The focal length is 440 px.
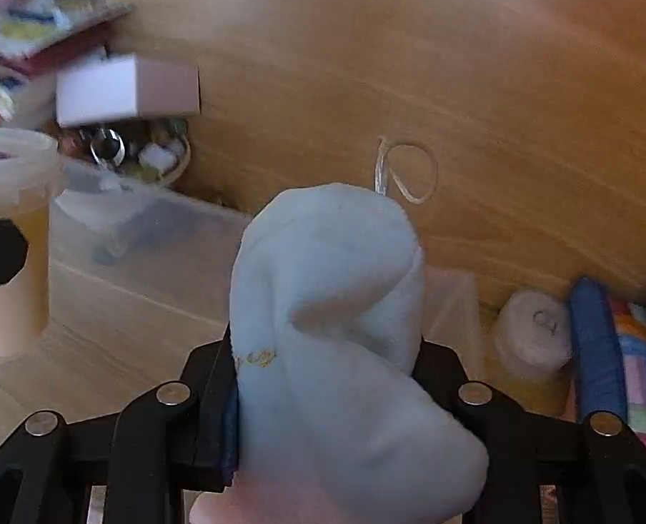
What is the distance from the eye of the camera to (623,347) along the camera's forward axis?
8.69 inches

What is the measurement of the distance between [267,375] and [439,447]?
0.114ft

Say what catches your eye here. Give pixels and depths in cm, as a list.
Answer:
- blue pouch (618, 355): 21.8 cm
- bin (153, 228): 23.2 cm
- small round jar (534, 327): 27.9 cm
- white drawstring pouch (340, 371): 7.8 cm

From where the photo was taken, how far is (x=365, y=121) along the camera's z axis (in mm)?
264

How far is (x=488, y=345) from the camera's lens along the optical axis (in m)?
0.29

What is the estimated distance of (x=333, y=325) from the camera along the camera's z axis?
3.39 inches

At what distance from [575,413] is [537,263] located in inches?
4.42

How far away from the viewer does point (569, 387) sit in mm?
264

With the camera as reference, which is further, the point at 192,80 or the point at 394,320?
the point at 192,80

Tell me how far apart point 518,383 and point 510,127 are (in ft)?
0.56

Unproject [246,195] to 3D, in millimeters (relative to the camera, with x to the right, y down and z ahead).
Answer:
(-57, -49, 322)

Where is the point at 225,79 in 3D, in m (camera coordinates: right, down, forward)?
(-0.066, -0.121, 0.272)

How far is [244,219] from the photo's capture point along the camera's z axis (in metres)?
0.22

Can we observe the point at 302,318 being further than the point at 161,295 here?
No

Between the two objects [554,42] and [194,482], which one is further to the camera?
[554,42]

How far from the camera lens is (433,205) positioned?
11.29 inches

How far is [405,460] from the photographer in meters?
0.07

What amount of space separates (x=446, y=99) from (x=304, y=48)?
9.2cm
